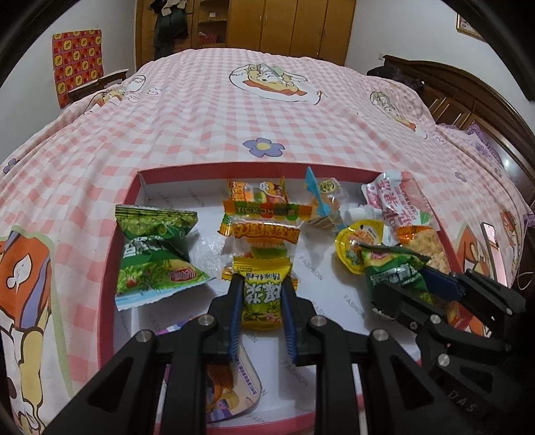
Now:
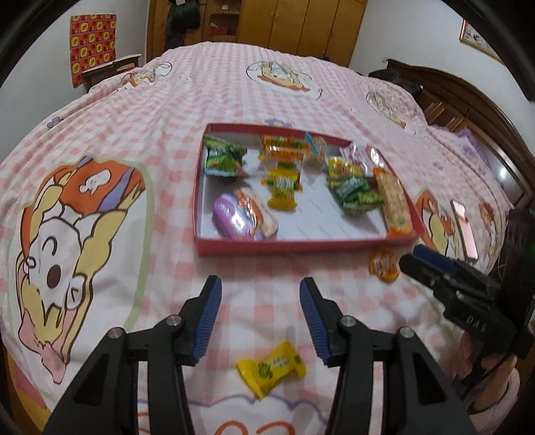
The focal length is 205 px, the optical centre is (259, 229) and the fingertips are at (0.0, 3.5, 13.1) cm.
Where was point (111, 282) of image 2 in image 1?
out of view
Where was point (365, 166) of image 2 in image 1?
[403, 222]
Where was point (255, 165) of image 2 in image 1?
[215, 244]
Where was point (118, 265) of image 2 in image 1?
out of view
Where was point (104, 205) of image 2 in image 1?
[25, 318]
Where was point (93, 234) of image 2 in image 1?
[24, 356]
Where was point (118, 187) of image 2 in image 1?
[36, 290]
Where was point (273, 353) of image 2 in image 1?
out of view
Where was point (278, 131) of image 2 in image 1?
[258, 170]
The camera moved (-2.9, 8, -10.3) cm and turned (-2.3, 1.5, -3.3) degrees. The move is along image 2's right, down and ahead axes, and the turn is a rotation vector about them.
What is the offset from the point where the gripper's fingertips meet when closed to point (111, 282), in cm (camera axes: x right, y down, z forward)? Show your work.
Match in image 1: out of view, so can't triangulate
Depth: about 13.2 cm
Right of the camera: about -12.0 cm
Down from the camera: about 4.4 cm
From the fingertips = (right, down, depth) - fingertips = (-12.0, 4.4, 13.2) - (0.0, 3.5, 13.1) = (-12.0, 0.9, 0.1) cm
Between the fingers? no
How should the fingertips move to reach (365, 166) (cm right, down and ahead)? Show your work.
Match in image 1: (403, 222)
Lens distortion: too large to triangulate
Depth: about 25.1 cm
Right of the camera: about 14.9 cm
Down from the camera: about -8.8 cm
From the fingertips = (right, down, depth) - fingertips = (14.9, -8.8, 25.1) - (0.0, 3.5, 13.1) = (14.9, -12.3, 12.0) cm
Between the fingers? no
